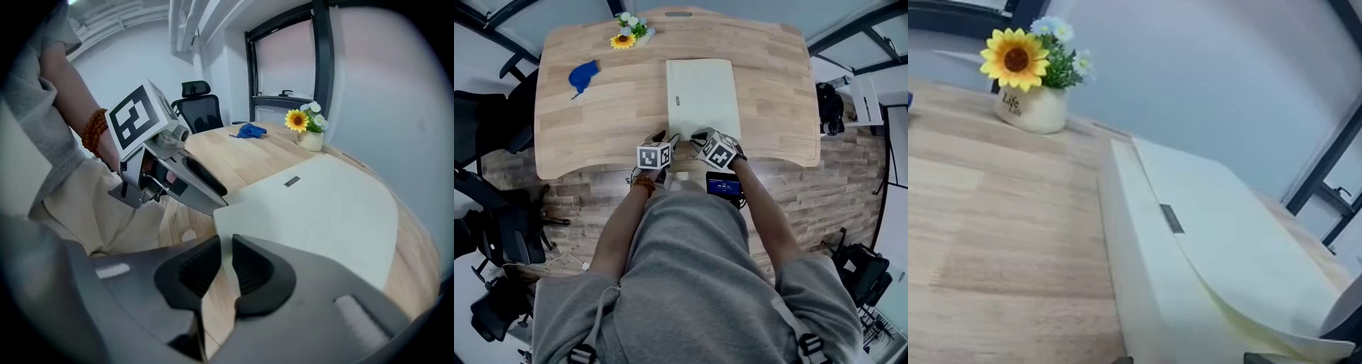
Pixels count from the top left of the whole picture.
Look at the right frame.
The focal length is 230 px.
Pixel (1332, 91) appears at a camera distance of 102.4cm.
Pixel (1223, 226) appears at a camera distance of 16.9cm.
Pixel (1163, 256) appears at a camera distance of 13.1cm.
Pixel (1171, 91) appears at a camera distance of 95.8cm.
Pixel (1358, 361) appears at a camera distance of 5.4cm.
